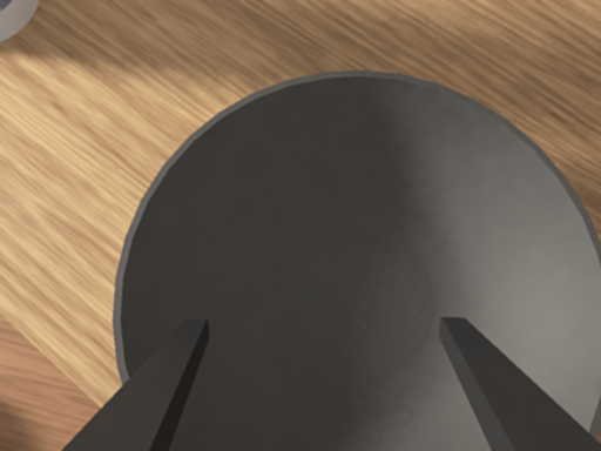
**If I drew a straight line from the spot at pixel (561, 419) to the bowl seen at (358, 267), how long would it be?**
Straight-line distance, the spot at pixel (561, 419) to the bowl seen at (358, 267): 4.7 inches.

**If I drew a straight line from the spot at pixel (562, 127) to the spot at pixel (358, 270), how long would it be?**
Straight-line distance, the spot at pixel (562, 127) to the spot at pixel (358, 270): 5.2 inches.

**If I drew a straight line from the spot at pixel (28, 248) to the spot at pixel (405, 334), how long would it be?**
Straight-line distance, the spot at pixel (28, 248) to the spot at pixel (405, 334): 7.4 inches.

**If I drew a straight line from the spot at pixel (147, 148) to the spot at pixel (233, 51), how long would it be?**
Straight-line distance, the spot at pixel (147, 148) to the spot at pixel (233, 51): 2.9 inches.

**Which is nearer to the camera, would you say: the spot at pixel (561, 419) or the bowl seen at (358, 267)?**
In the depth comparison of the spot at pixel (561, 419) and the bowl seen at (358, 267), the closer one is the spot at pixel (561, 419).

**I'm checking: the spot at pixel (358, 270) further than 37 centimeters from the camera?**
no

